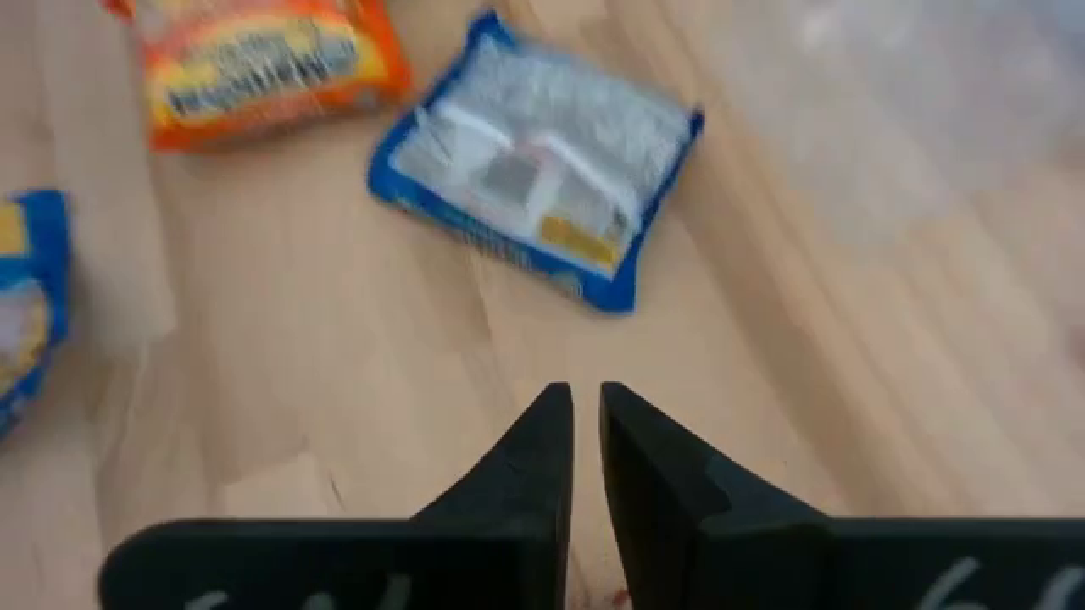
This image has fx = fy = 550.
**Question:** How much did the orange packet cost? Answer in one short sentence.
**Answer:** The photo doesn't show what the orange packet cost.

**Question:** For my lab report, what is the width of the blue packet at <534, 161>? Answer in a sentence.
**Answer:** That'd be about 131 millimetres.

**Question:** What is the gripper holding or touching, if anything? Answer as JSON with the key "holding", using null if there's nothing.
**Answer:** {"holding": null}

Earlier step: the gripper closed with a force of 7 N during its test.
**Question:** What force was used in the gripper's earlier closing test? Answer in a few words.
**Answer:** A force of 7 N

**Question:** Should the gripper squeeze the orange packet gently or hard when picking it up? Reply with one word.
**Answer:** Gently

